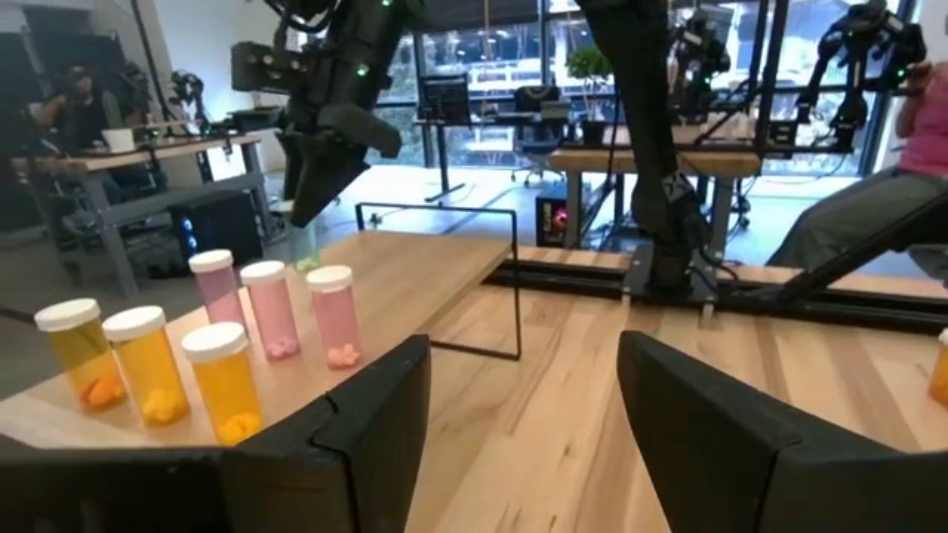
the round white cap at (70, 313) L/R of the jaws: left
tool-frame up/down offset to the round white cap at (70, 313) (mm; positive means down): 54
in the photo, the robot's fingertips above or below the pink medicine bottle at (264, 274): below
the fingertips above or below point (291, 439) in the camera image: above
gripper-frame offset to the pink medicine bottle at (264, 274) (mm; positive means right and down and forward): [-146, 50, 185]
